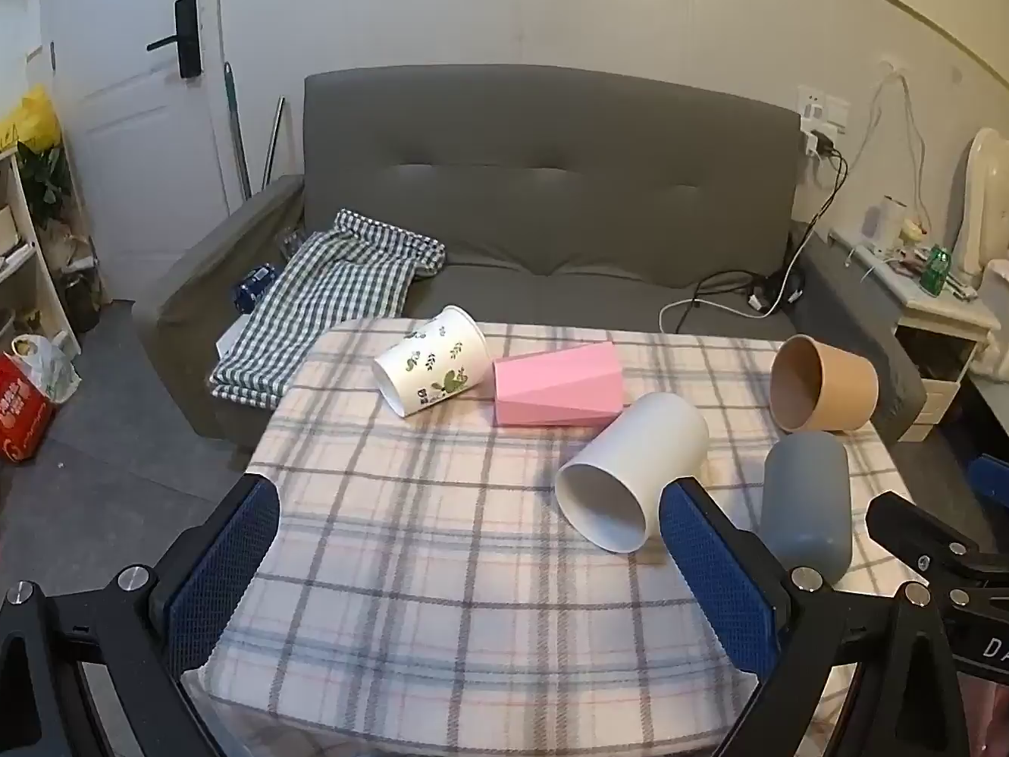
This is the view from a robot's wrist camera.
If the brown paper cup at pixel <822, 384> were pushed sideways toward the image's nearest edge, would it go right or left?
=> right
If the image is given a quarter turn clockwise, would the grey cup at pixel <806, 504> end up above or below the plain white cup at pixel <628, 472>?
=> below
Reading this image like a line of English text, which would you reach first, the plain white cup at pixel <628, 472> or the grey cup at pixel <806, 504>?
=> the plain white cup
If this image loads line by line from the top down, which of the brown paper cup at pixel <822, 384> or the grey cup at pixel <806, 504> appears on screen first?
=> the brown paper cup
Suppose the pink faceted cup at pixel <557, 384> and the grey cup at pixel <806, 504> were aligned directly in front of the lens, one behind the other. Which would be hidden, the grey cup at pixel <806, 504> or the pink faceted cup at pixel <557, 384>?
=> the pink faceted cup
Sweeping upward from the bottom border of the picture, would the brown paper cup at pixel <822, 384> be reached before the grey cup at pixel <806, 504>?
=> no
